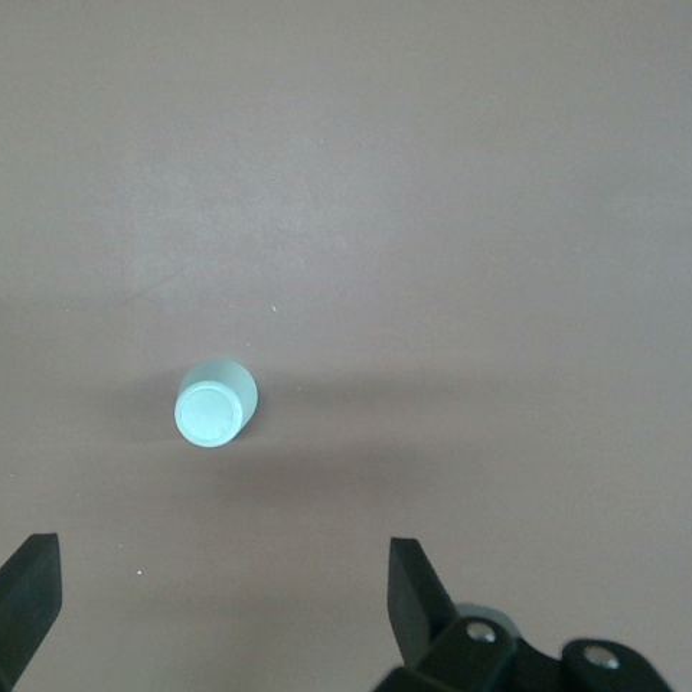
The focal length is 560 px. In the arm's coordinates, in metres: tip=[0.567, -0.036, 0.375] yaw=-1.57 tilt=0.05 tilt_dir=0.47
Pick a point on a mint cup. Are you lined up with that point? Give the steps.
Mint cup: at (214, 405)
Where the gripper would land: (261, 382)
Error right in the picture ≈ -0.037 m
Error up in the picture ≈ -0.008 m
Picture right, in the arm's axes = (cos(yaw), sin(yaw)) = (cos(-1.57), sin(-1.57)) = (0.001, -1.000)
Picture up, in the arm's axes = (-sin(yaw), cos(yaw)) = (1.000, 0.001)
Move = error right × picture right + error up × picture up = -0.037 × (0.001, -1.000) + (-0.008) × (1.000, 0.001) = (-0.008, 0.037) m
New position = tip + move = (0.567, -0.036) + (-0.008, 0.037) = (0.559, 0.001) m
Distance to move = √((-0.008)² + 0.037²) = 0.038 m
Lined up (within 0.02 m)? 0.038 ≥ 0.02, so no
